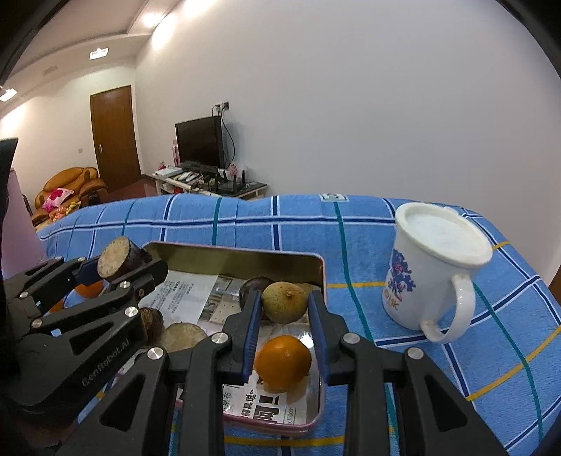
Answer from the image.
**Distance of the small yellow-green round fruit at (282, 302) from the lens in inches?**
4.6 inches.

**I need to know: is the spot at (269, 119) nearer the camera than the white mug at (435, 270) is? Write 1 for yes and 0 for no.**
0

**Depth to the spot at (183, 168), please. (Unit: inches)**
78.2 inches.

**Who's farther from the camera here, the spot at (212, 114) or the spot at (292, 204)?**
The spot at (212, 114).

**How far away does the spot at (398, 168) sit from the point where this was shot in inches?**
37.0 inches.

